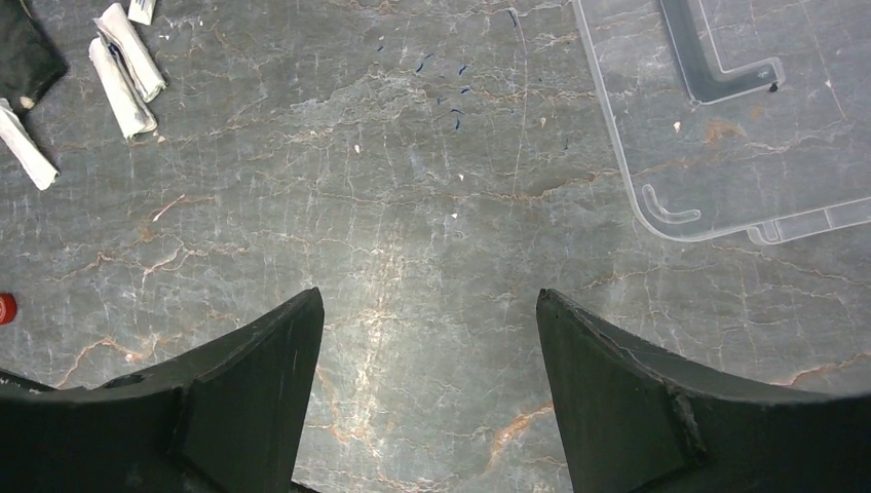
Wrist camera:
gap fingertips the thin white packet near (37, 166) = 38.8 centimeters.
